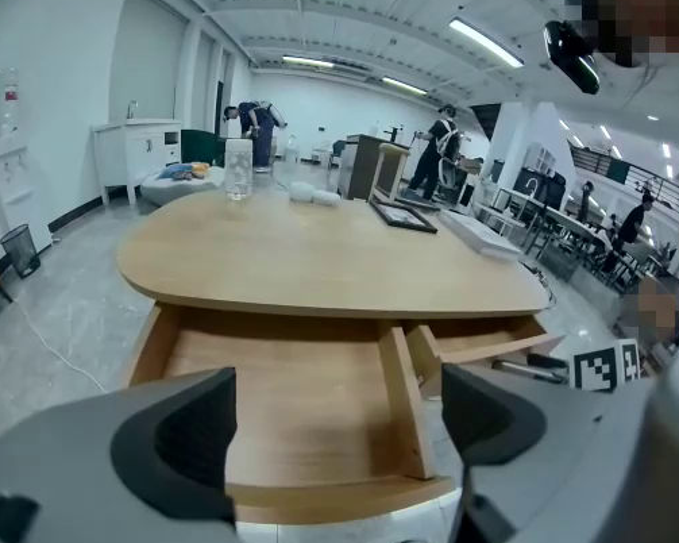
[request] How far does the camera sit from the surface at (x=212, y=315)? Write numbers in words.
[reply] thirty centimetres
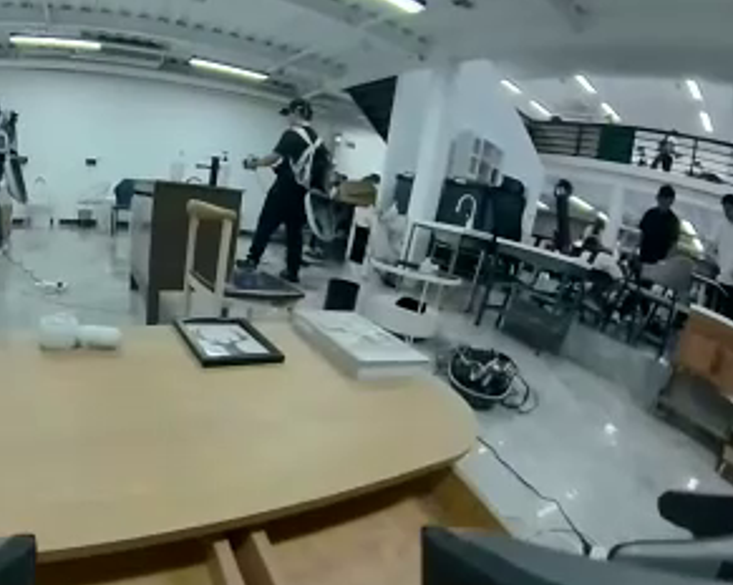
[request] How far does the camera sit from the surface at (x=472, y=472)? Write numbers in words.
[reply] one hundred twenty-nine centimetres
